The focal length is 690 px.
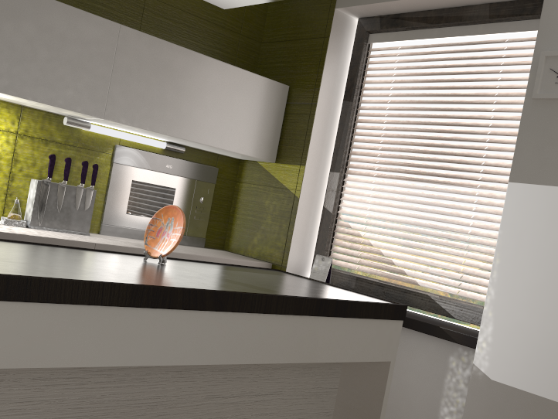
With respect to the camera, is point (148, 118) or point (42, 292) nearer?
point (42, 292)

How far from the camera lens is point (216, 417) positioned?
207 cm

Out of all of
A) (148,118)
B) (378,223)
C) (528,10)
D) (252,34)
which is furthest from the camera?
(252,34)

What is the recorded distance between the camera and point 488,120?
12.1m

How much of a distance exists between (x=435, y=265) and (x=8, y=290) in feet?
7.28

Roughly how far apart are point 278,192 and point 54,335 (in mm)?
2387

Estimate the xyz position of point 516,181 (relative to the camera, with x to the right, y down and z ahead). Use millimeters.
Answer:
(915, -108, 2639)

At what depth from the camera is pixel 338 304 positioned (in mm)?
2068

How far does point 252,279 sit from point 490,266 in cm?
127

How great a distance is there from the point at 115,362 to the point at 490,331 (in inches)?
62.6

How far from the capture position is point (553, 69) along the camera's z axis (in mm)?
2578

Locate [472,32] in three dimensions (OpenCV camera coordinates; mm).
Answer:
(903, -826, 3222)

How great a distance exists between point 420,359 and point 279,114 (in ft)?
5.14

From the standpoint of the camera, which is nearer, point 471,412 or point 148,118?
point 471,412

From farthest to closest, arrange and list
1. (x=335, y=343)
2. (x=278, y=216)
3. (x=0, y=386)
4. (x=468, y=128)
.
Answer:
(x=468, y=128), (x=278, y=216), (x=335, y=343), (x=0, y=386)

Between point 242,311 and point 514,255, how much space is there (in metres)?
1.27

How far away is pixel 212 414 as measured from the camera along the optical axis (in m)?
2.06

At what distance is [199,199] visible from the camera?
389cm

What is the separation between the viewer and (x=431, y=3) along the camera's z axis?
130 inches

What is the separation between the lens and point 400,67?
11.6ft

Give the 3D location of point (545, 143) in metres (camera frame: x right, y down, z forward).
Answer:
(1.00, -0.25, 2.58)

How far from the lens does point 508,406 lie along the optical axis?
8.30ft

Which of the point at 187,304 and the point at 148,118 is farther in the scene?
the point at 148,118
